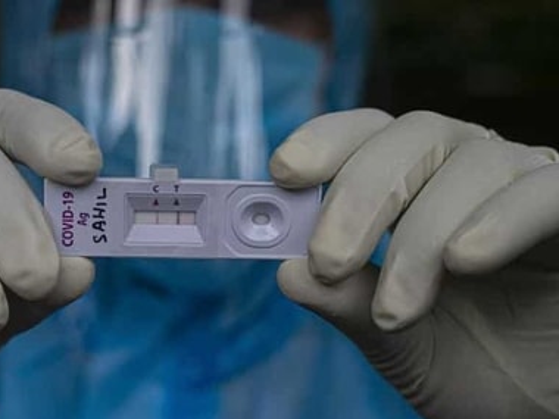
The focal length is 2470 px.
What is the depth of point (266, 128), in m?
0.88
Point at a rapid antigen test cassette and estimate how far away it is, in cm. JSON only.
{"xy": [180, 216], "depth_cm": 62.9}
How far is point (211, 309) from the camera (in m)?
0.85
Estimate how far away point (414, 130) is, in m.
0.64
